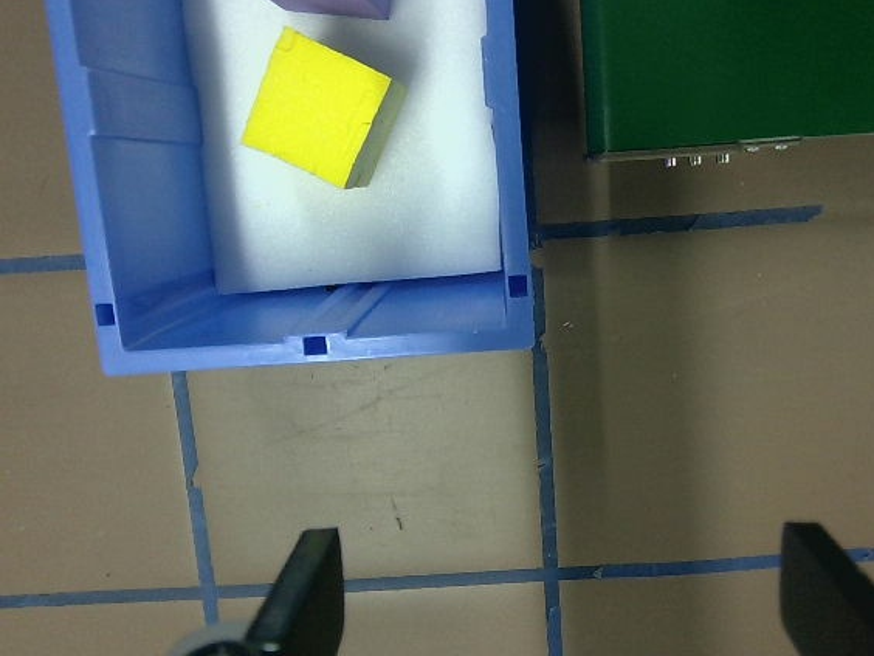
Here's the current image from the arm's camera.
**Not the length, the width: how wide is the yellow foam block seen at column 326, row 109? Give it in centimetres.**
It measures about 6.5cm.

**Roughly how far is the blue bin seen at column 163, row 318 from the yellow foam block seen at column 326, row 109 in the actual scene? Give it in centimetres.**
13.5cm or so.

